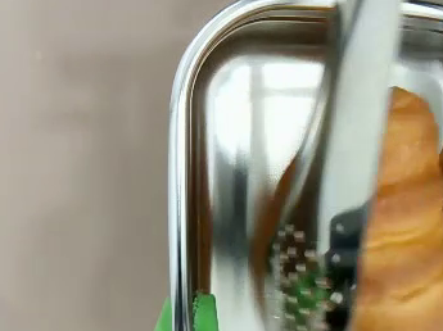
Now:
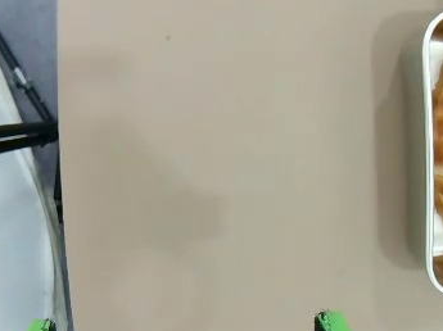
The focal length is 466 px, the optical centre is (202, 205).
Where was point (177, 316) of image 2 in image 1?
out of view
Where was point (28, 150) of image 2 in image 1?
out of view
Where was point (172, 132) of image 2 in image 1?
out of view
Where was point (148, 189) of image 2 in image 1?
out of view
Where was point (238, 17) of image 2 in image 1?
[17, 49]
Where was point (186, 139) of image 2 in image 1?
out of view
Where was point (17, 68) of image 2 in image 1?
out of view
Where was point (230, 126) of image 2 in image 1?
out of view
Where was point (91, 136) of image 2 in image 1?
out of view
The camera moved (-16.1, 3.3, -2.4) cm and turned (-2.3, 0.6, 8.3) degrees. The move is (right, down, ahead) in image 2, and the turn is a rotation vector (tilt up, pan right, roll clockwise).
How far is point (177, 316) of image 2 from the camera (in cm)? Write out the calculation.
In image 1: out of view, so can't triangulate
Depth by eye ≈ 33.6 cm
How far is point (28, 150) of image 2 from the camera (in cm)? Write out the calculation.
In image 1: out of view, so can't triangulate
Depth by eye ≈ 109.3 cm
